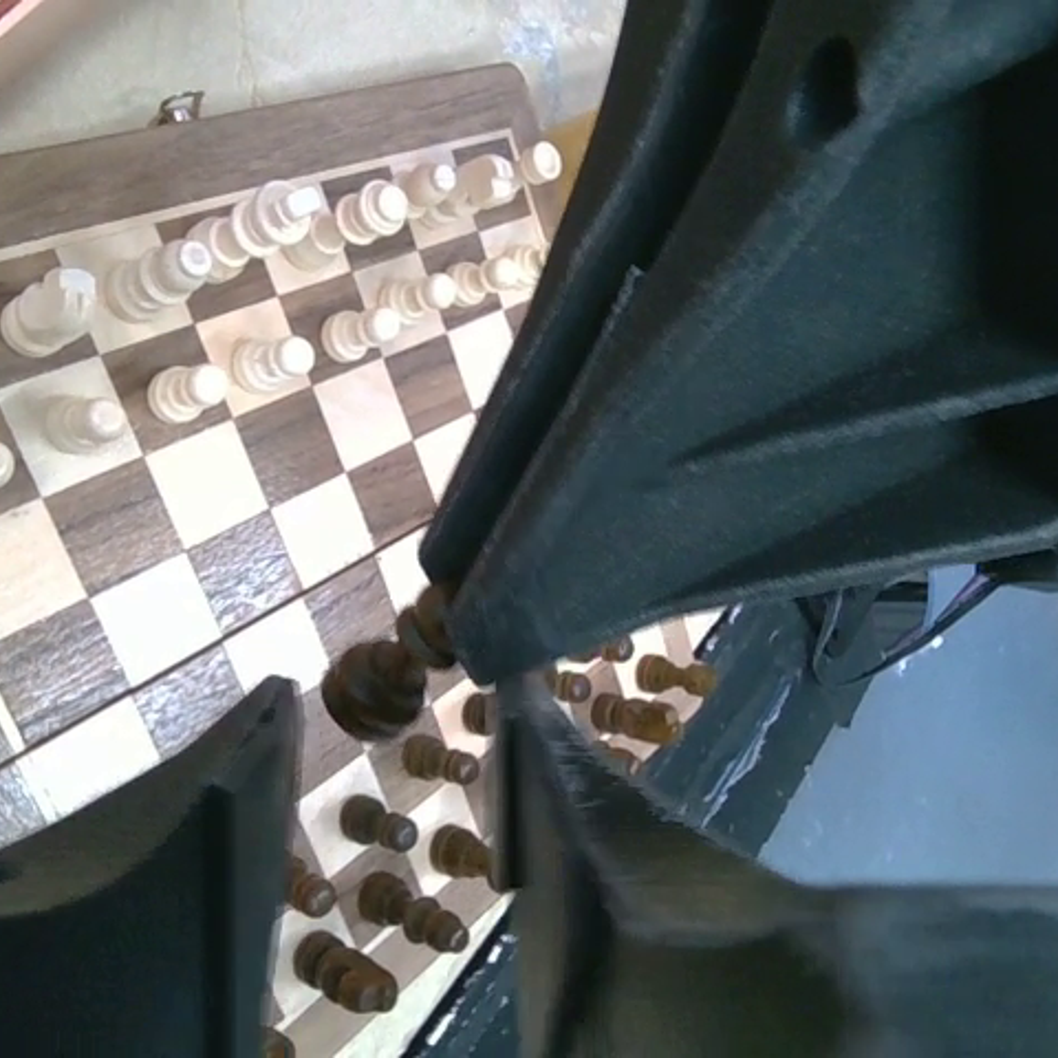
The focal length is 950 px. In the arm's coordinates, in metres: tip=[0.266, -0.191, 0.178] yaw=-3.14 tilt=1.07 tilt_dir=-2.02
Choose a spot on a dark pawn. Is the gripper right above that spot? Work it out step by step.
Dark pawn: at (375, 682)
Where the gripper would land: (98, 661)
Gap right in the picture ~ -0.010 m (as if seen from straight overhead; perspective puts the point's pixel right of the landing spot)
Gap up in the picture ~ 0.003 m
Picture right, in the arm's axes = (cos(yaw), sin(yaw)) = (cos(-3.14), sin(-3.14)) = (-1.000, -0.002)
Picture up, in the arm's axes = (-sin(yaw), cos(yaw)) = (0.002, -1.000)
Move = gap right * picture right + gap up * picture up = -0.010 * (-1.000, -0.002) + 0.003 * (0.002, -1.000) = (0.010, -0.003) m
Goal = tip + move = (0.266, -0.191) + (0.010, -0.003) = (0.276, -0.194) m
Length of the move = sqrt(0.010**2 + (-0.003)**2) = 0.010 m
Lined up (within 0.02 m)? 0.010 < 0.02, so yes
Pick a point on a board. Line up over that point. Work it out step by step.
Board: at (69, 611)
Where the gripper would land: (98, 661)
Gap right in the picture ~ -0.008 m
Gap up in the picture ~ 0.014 m
Picture right, in the arm's axes = (cos(yaw), sin(yaw)) = (cos(-3.14), sin(-3.14)) = (-1.000, -0.002)
Picture up, in the arm's axes = (-sin(yaw), cos(yaw)) = (0.002, -1.000)
Move = gap right * picture right + gap up * picture up = -0.008 * (-1.000, -0.002) + 0.014 * (0.002, -1.000) = (0.008, -0.014) m
Goal = tip + move = (0.266, -0.191) + (0.008, -0.014) = (0.274, -0.205) m
Length of the move = sqrt(0.008**2 + (-0.014)**2) = 0.016 m
Lined up already (within 0.02 m)? 0.016 < 0.02, so yes
